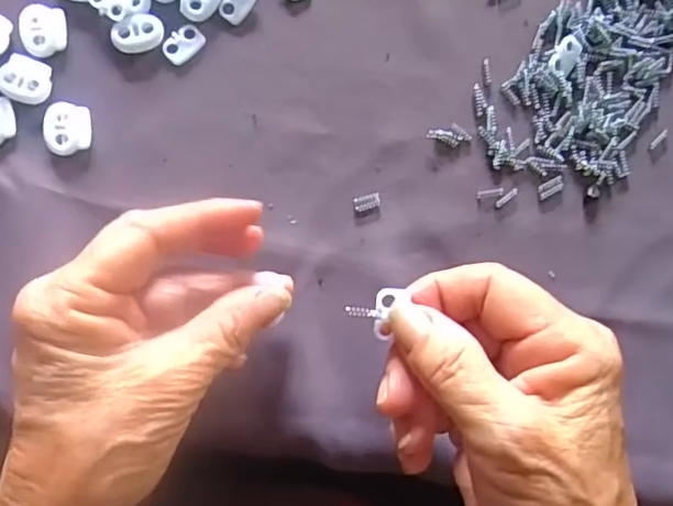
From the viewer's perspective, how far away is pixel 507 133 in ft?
0.94

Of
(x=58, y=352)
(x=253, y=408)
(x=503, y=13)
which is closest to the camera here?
(x=58, y=352)

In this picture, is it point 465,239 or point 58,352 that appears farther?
point 465,239

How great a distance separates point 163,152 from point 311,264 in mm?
82

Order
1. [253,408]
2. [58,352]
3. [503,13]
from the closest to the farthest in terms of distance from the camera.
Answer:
[58,352] < [253,408] < [503,13]

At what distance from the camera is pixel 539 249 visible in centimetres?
28.6

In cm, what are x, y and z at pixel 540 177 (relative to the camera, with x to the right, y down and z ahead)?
(9.3, -3.4, 28.7)

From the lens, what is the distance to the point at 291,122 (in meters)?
0.28

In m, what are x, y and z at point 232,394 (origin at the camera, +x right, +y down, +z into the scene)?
(-0.044, 0.059, 0.264)

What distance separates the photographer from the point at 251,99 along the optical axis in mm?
283

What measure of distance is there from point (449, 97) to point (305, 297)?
0.11 meters

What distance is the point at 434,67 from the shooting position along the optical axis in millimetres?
288

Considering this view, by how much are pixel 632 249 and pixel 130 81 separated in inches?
9.35

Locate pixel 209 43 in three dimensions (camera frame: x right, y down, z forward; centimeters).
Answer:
(-5.7, -9.4, 28.2)

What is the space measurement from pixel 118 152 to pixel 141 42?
0.162 feet

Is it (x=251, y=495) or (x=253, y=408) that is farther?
(x=251, y=495)

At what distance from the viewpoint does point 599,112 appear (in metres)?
0.29

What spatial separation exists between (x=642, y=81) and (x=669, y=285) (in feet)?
0.31

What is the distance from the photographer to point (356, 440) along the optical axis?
0.27 m

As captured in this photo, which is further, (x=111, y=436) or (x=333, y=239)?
(x=333, y=239)

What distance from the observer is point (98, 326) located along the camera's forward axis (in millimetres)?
206

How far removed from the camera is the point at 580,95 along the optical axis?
289 mm
